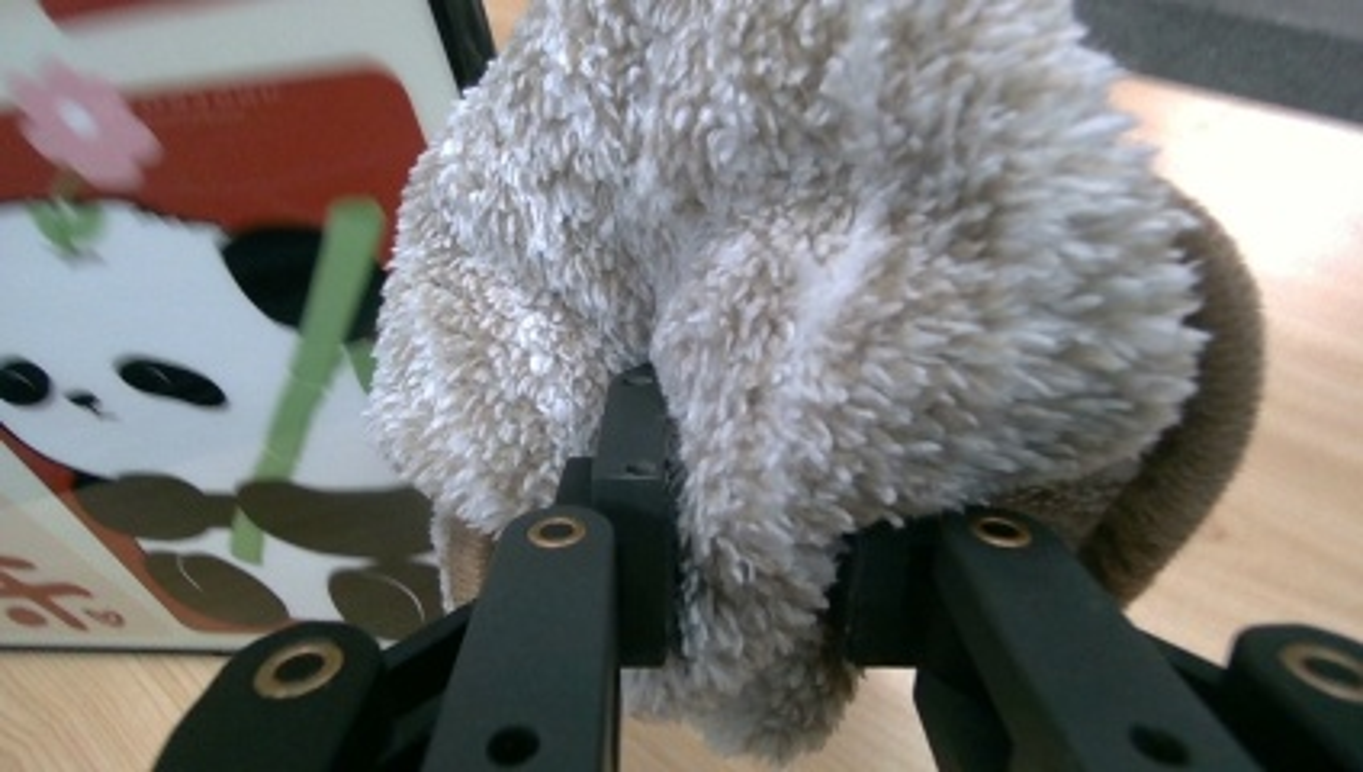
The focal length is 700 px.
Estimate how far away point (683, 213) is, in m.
0.080
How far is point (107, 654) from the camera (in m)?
0.249
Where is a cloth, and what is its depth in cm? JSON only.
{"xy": [805, 291], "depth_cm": 7.4}
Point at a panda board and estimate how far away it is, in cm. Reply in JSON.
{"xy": [194, 323], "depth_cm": 13.7}
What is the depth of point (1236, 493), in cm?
20.9
